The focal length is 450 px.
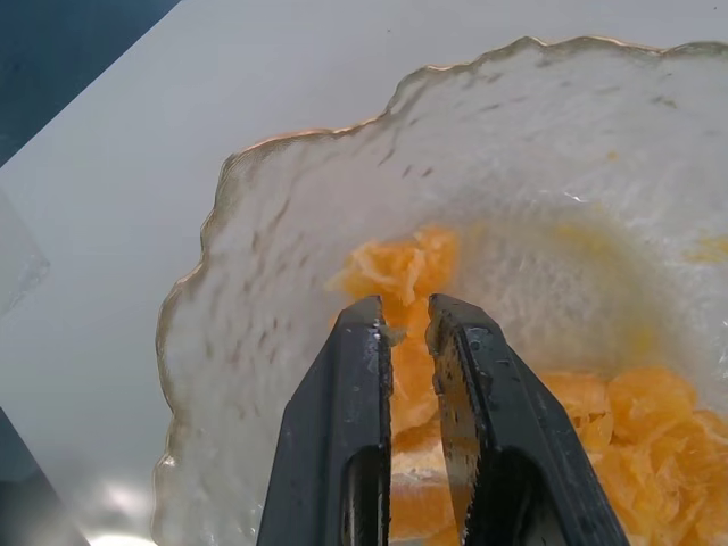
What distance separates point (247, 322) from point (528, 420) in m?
0.106

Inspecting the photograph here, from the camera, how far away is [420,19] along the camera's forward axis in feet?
0.586

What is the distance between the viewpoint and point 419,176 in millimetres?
165

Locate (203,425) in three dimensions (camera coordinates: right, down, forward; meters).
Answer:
(-0.051, 0.049, 0.145)

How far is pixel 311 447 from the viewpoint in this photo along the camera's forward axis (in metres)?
0.061

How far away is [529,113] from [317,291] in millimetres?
98

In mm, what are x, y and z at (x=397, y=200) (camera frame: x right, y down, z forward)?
(14, -27, 164)

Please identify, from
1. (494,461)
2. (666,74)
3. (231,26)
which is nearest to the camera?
(494,461)

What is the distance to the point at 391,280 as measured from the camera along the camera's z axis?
14.3 centimetres

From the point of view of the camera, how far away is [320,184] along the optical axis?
15.9cm

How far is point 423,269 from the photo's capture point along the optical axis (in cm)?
14.7

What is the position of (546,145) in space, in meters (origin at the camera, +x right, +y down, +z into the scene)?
(0.067, -0.047, 0.160)

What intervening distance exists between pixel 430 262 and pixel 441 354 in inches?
2.77

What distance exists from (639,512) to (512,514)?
8.6 cm

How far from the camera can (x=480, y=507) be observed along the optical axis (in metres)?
0.065

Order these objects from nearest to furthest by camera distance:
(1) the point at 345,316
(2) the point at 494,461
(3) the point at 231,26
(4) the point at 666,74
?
(2) the point at 494,461 → (1) the point at 345,316 → (4) the point at 666,74 → (3) the point at 231,26

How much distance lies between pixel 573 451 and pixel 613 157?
0.423 feet

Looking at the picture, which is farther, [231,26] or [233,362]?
[231,26]

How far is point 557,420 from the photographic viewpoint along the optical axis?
0.065 m

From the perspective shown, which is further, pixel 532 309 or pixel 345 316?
pixel 532 309

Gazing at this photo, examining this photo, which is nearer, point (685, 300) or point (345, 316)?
point (345, 316)

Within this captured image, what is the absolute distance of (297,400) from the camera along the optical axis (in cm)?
6.8

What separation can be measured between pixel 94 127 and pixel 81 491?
167 mm
